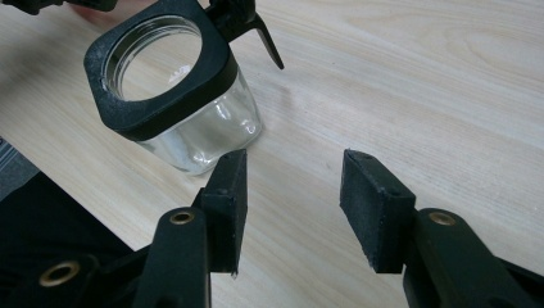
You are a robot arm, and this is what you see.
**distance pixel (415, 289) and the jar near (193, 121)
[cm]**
~12.3cm

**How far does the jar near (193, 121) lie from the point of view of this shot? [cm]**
~14.9cm

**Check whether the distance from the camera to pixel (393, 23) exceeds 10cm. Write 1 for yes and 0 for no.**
1

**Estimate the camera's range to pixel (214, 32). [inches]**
~5.6in

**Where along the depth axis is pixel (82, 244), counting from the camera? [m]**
~0.314m

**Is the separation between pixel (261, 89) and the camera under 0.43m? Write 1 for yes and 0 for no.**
1

